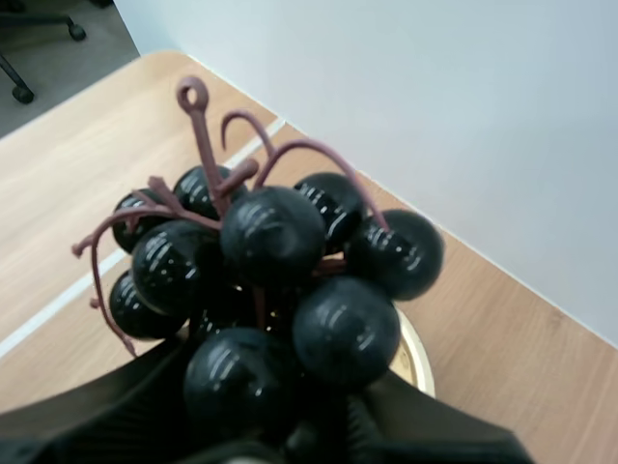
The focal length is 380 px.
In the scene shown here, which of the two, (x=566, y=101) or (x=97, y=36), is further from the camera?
(x=97, y=36)

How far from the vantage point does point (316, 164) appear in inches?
15.74

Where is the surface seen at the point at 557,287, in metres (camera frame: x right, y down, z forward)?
(0.203, 0.043, 0.309)

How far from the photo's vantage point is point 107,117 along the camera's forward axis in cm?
43.7

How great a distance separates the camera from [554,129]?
0.221m

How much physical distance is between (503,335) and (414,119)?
0.195 meters

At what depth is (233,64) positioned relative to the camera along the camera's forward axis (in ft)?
1.403

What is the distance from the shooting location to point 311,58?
0.328m

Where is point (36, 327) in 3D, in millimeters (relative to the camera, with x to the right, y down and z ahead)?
(-240, 79, 321)

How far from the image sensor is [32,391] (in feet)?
0.972

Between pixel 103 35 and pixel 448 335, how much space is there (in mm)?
1896

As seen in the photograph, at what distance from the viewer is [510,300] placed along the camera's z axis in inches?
12.91

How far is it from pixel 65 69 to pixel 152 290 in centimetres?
183.1

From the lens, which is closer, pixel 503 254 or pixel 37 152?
pixel 503 254

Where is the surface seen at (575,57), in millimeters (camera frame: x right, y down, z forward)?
(133, -91, 189)

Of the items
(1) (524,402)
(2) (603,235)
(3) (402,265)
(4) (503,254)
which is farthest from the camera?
(4) (503,254)

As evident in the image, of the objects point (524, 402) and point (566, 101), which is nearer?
point (566, 101)

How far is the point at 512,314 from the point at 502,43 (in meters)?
0.220

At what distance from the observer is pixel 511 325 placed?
317mm

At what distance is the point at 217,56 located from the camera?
440 millimetres

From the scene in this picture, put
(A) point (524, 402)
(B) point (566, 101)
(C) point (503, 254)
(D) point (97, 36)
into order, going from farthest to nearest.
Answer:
1. (D) point (97, 36)
2. (C) point (503, 254)
3. (A) point (524, 402)
4. (B) point (566, 101)

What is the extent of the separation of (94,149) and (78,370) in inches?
9.48

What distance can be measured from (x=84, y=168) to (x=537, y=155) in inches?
16.72
